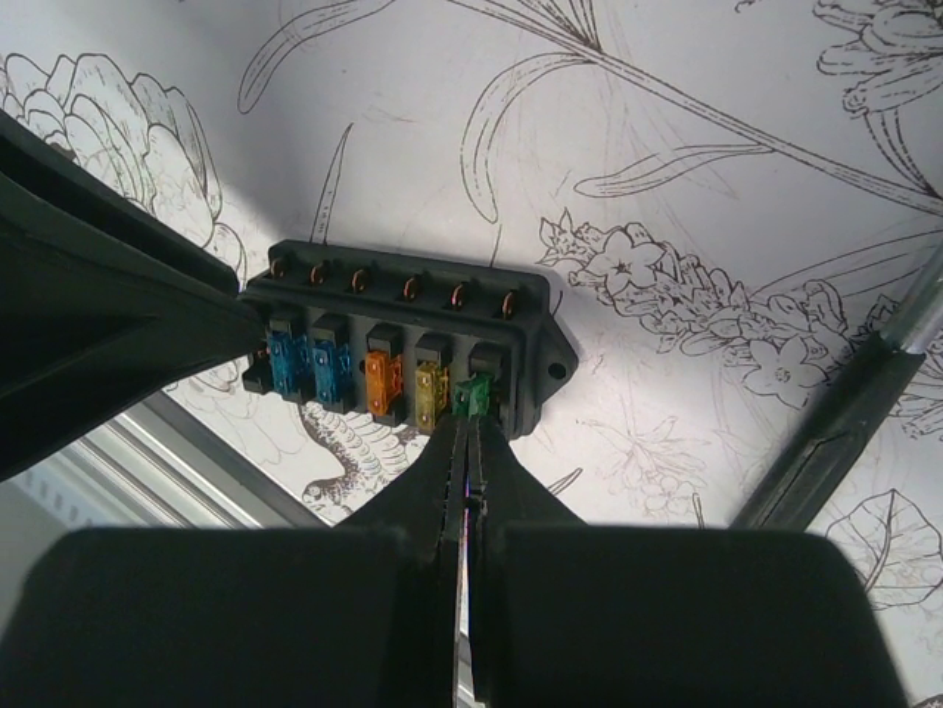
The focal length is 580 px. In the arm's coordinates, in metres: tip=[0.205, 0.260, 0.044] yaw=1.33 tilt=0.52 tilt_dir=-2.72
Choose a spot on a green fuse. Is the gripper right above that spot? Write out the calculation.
Green fuse: at (473, 394)
Going straight down, the gripper lands at: (504, 354)
Error right in the picture ≈ 0.003 m
Error up in the picture ≈ 0.006 m (as if seen from straight overhead; perspective puts the point's pixel below the landing spot)
Picture right, in the arm's axes = (cos(yaw), sin(yaw)) = (cos(1.33), sin(1.33)) = (0.238, 0.971)
Picture up, in the arm's axes = (-sin(yaw), cos(yaw)) = (-0.971, 0.238)
Move = error right × picture right + error up × picture up = 0.003 × (0.238, 0.971) + 0.006 × (-0.971, 0.238) = (-0.005, 0.004) m
Goal = tip + move = (0.205, 0.260) + (-0.005, 0.004) = (0.200, 0.264) m
Length of the move = √((-0.005)² + 0.004²) = 0.006 m
Lined up (within 0.02 m)? 0.006 < 0.02, so yes
